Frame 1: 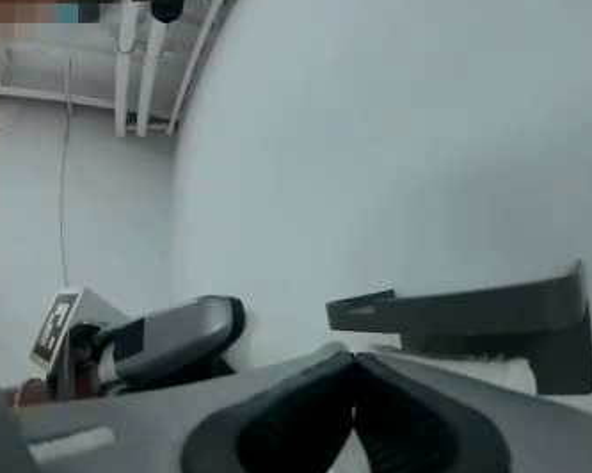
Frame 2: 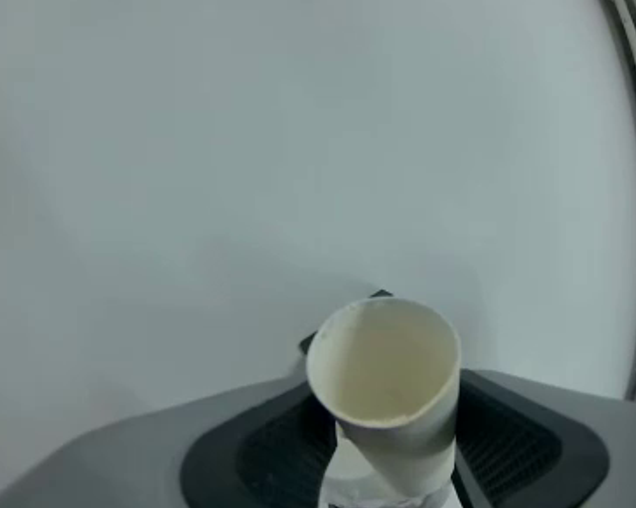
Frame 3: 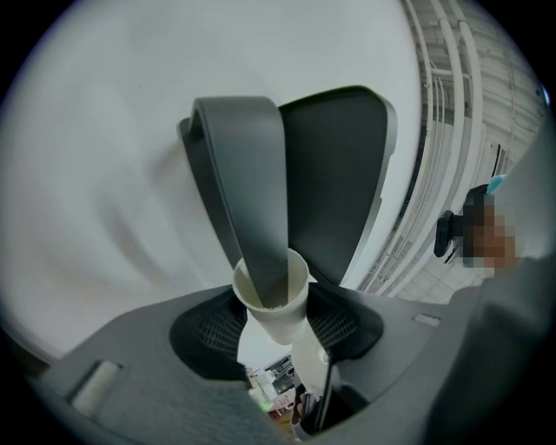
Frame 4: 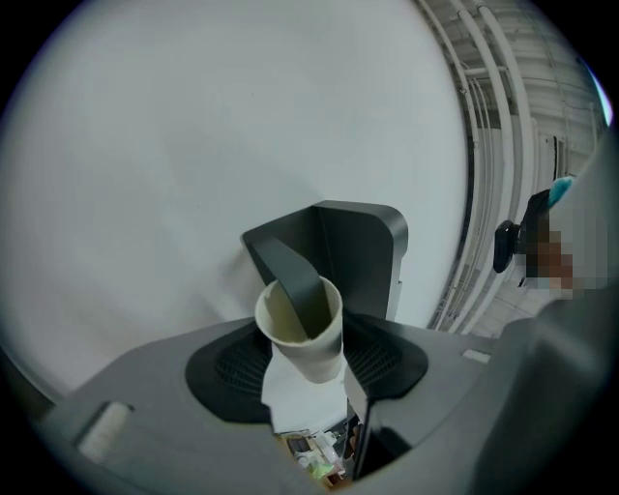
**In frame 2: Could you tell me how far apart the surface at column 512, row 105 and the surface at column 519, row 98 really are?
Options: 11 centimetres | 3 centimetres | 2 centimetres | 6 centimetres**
3 centimetres

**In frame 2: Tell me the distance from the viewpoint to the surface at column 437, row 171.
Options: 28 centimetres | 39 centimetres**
28 centimetres

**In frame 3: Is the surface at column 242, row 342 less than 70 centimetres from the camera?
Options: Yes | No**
Yes

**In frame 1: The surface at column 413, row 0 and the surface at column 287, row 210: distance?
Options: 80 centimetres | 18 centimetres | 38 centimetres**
38 centimetres

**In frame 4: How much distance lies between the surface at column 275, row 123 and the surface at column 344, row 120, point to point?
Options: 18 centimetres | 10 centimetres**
10 centimetres

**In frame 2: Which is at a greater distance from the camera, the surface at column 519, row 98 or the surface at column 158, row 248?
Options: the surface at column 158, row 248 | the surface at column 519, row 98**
the surface at column 519, row 98

